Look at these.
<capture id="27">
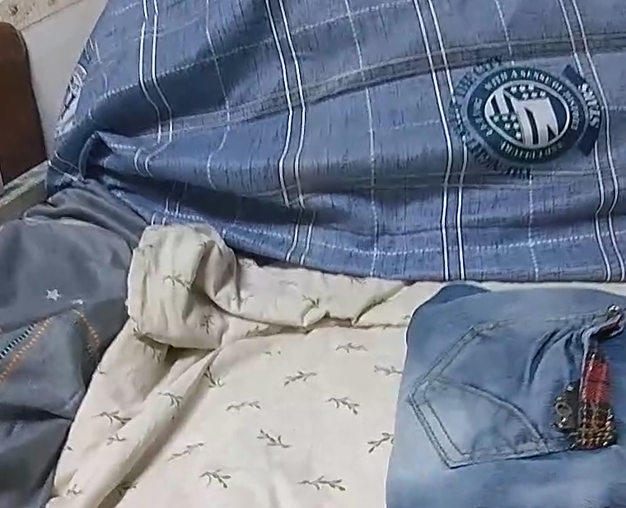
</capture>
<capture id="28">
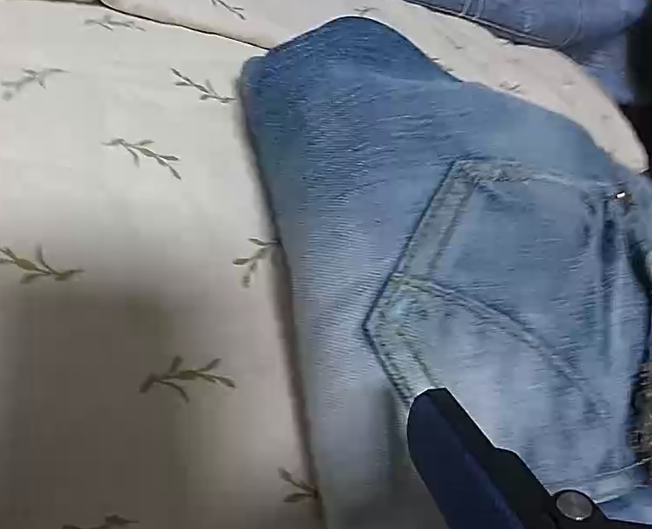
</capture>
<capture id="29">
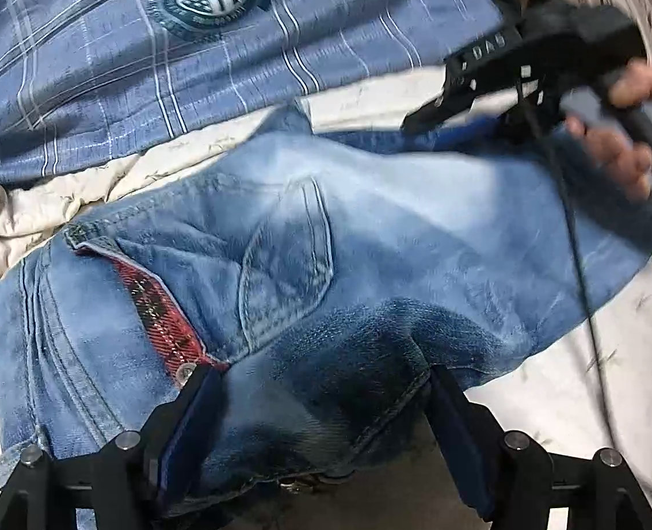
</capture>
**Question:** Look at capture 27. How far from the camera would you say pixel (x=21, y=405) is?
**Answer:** About 31.1 centimeters.

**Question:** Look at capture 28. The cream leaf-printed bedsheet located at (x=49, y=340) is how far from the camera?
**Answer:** About 12.1 centimeters.

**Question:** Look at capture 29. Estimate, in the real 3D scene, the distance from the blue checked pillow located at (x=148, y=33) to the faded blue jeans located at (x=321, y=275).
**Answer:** About 34.3 centimeters.

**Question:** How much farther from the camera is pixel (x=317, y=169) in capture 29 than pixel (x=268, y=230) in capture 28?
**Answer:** 2.7 centimeters.

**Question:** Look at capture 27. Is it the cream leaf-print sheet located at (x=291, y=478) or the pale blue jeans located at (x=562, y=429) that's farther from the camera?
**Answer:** The cream leaf-print sheet.

